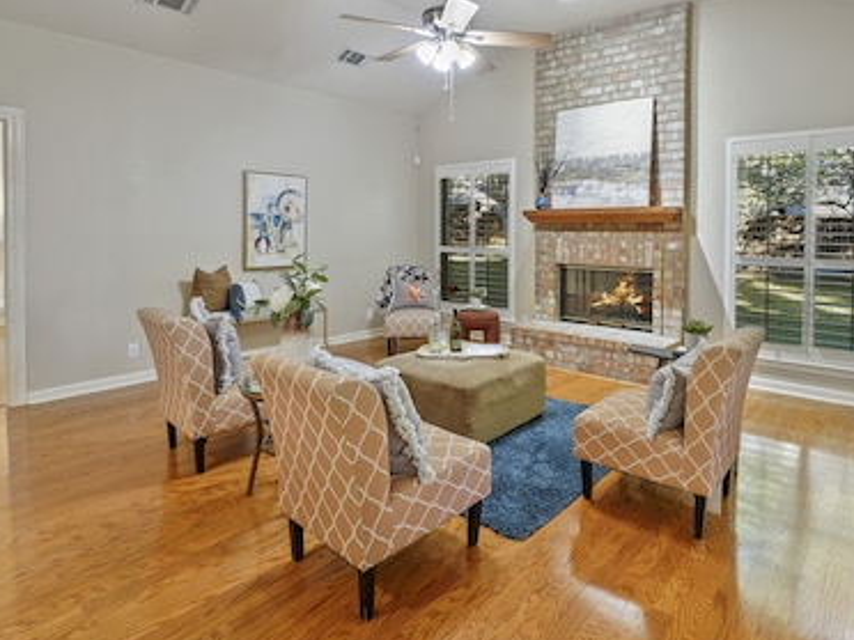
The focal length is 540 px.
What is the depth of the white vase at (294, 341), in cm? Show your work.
Endpoints: (300, 315), (300, 361)
Physical size ≈ 24.1 cm
Apparent size = 361 - 315 = 46 px
Distance from the camera = focal length * physical size / apparent size = 540 * 24.1 / 46 = 282.9 cm
